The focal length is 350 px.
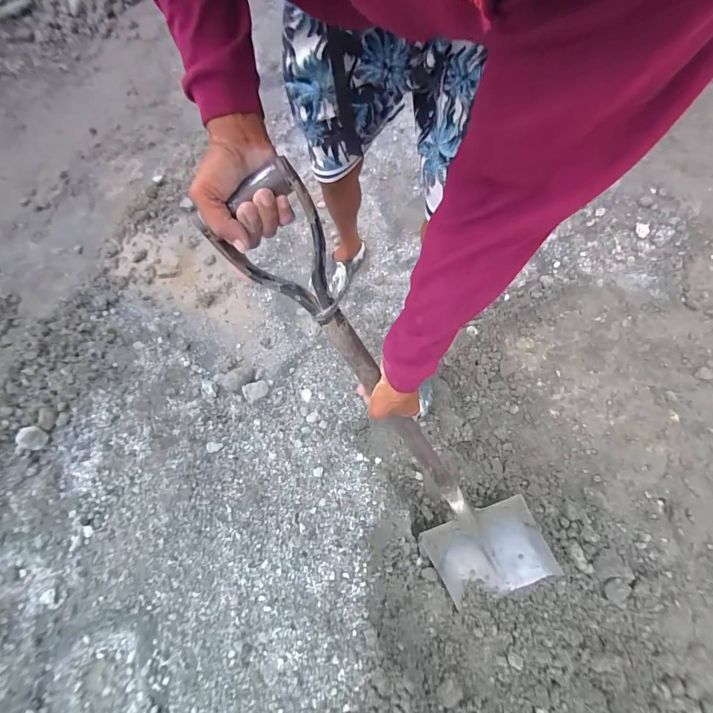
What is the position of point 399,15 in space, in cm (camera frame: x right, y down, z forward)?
(3.4, -26.9, 27.4)

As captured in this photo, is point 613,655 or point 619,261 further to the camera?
point 619,261

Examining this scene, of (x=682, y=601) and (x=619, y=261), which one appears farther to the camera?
(x=619, y=261)

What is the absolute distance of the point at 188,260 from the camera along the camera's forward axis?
1231 millimetres

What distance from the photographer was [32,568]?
30.01 inches

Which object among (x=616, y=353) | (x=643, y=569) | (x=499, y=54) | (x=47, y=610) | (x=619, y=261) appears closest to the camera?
(x=499, y=54)

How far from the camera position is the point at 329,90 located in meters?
0.52

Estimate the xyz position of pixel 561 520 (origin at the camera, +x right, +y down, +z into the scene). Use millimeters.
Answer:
(502, 403, 852)

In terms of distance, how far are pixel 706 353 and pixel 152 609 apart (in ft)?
5.13

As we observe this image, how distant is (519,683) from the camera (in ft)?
2.26

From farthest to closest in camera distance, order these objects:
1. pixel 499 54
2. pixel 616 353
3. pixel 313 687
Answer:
pixel 616 353
pixel 313 687
pixel 499 54

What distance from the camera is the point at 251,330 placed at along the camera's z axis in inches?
43.59

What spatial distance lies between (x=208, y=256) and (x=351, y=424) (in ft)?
2.58

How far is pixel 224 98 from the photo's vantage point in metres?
0.33

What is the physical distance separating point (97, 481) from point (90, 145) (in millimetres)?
1490

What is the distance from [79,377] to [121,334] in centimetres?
17.1

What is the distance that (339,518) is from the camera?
2.598ft

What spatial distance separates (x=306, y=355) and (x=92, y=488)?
61.1 cm

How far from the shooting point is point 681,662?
782mm

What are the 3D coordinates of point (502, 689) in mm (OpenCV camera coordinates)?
(289, 658, 688)

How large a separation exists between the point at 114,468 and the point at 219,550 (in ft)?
1.13

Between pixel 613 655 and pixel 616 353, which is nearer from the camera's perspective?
pixel 613 655

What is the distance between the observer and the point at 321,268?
15.88 inches
